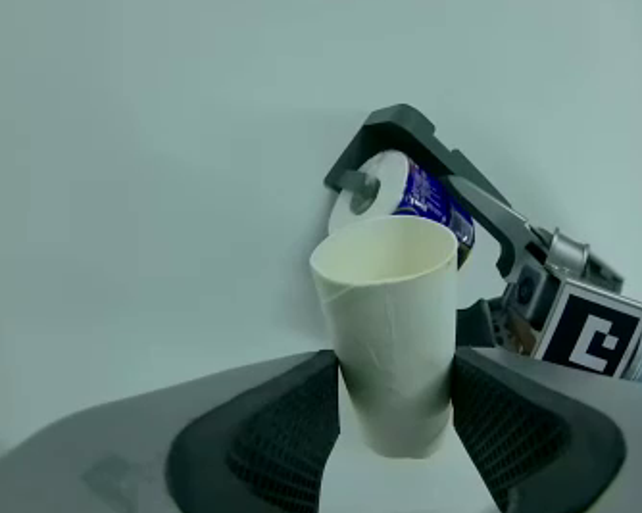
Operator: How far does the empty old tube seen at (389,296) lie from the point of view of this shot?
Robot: From where the picture was taken, the empty old tube seen at (389,296) is about 86 millimeters away.
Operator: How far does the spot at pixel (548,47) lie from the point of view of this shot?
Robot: From where the picture was taken, the spot at pixel (548,47) is about 285 millimeters away.
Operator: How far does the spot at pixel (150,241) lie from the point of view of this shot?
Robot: From where the picture was taken, the spot at pixel (150,241) is about 300 millimeters away.
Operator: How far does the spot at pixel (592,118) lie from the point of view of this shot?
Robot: From where the picture was taken, the spot at pixel (592,118) is about 343 millimeters away.
